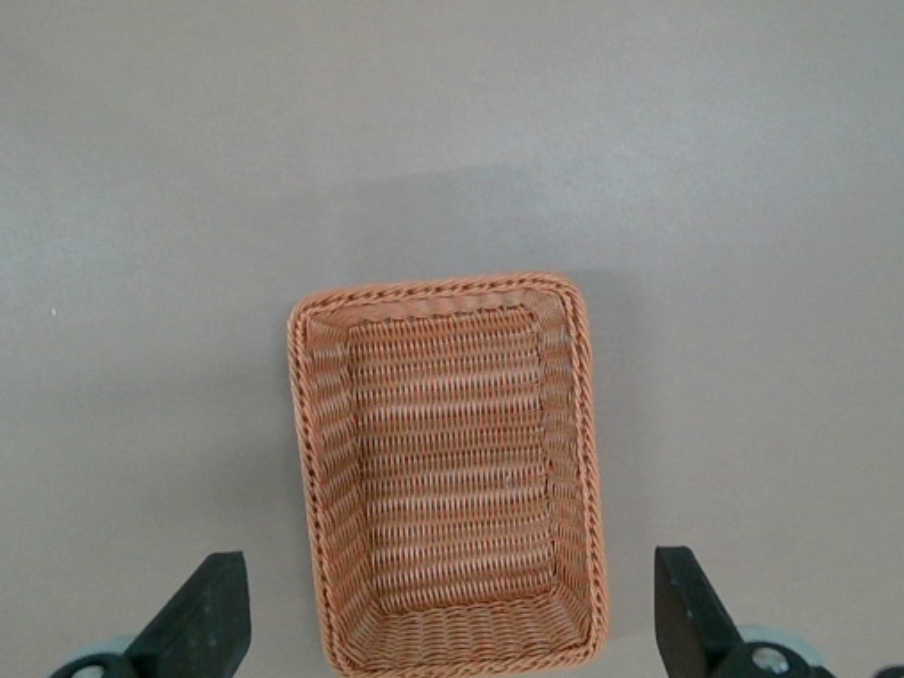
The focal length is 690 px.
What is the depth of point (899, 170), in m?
0.600
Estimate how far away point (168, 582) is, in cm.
63.9
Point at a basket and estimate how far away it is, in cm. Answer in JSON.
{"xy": [444, 395], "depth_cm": 61.5}
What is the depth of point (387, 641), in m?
0.591
